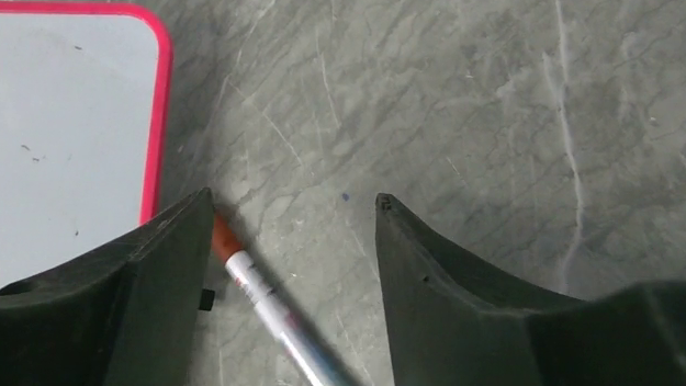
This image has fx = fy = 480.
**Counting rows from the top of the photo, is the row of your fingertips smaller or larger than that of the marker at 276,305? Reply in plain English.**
The row number is smaller for the fingertips.

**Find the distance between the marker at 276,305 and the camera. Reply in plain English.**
The marker at 276,305 is at a depth of 196 mm.

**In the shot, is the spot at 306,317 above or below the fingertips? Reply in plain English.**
In the shot, the spot at 306,317 is below the fingertips.

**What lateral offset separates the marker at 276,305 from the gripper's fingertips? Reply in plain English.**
Relative to the jaws, the side-to-side position of the marker at 276,305 is 8 mm left.

